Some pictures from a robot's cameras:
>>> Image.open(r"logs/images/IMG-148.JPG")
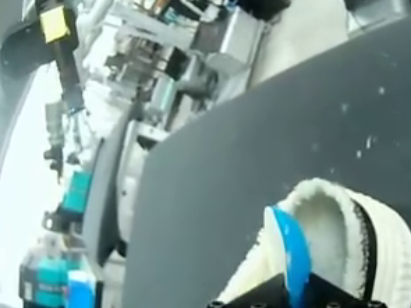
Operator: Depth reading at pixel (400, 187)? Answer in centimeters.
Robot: 13.5
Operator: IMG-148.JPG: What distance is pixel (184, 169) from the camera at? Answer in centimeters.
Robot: 43.0
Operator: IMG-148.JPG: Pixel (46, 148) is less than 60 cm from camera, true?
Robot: no
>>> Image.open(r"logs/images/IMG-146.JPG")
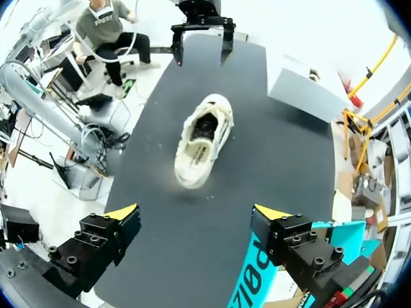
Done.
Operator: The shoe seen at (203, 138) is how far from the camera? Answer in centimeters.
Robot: 33.0
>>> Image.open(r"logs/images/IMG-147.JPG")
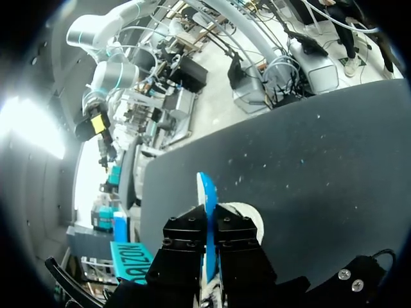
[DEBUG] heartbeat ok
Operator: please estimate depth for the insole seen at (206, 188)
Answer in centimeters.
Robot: 11.5
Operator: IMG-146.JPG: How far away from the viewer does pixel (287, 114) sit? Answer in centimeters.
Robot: 44.8
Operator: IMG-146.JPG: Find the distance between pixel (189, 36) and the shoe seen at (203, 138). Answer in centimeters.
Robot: 62.2
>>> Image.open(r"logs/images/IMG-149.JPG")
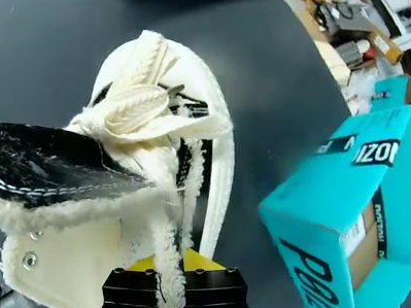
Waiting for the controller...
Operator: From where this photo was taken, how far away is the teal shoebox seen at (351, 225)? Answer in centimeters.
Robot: 15.3
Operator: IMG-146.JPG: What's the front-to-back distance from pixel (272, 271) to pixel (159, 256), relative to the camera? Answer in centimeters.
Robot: 12.3
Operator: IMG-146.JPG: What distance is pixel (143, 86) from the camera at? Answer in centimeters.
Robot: 141.5
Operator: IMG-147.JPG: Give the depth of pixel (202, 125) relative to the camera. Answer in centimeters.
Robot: 169.0
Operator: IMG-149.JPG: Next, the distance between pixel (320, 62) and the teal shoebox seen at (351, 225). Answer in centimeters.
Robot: 33.1
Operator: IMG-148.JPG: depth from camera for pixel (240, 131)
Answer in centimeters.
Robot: 31.8
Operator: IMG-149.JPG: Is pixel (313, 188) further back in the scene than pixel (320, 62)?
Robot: no
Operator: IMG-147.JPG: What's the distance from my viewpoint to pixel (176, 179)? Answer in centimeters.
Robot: 35.4
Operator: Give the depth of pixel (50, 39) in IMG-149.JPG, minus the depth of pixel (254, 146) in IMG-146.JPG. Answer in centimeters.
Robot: -17.4
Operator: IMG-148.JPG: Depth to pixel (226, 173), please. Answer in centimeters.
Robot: 31.4
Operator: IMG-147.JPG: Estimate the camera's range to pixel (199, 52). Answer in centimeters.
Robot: 285.5
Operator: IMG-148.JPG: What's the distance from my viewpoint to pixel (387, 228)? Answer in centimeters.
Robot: 10.8
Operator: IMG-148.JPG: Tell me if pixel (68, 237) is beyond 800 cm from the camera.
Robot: no
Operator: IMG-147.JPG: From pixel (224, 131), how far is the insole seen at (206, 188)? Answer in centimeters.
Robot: 16.6
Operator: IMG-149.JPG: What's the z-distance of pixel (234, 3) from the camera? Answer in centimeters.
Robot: 31.5
